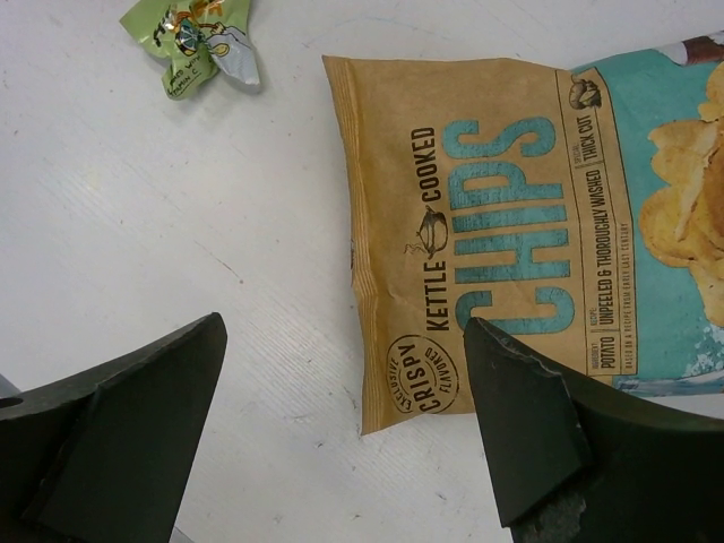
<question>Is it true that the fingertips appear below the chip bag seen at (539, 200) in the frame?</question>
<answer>yes</answer>
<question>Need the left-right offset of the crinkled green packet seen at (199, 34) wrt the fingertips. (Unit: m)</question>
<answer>left: 0.089 m</answer>
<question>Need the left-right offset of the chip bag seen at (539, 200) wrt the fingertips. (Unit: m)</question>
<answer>right: 0.087 m</answer>
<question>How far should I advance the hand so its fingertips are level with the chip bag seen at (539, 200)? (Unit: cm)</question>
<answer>roughly 7.5 cm</answer>
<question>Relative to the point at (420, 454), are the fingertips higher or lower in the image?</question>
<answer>higher</answer>
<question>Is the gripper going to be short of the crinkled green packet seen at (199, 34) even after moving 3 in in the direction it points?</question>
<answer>yes</answer>
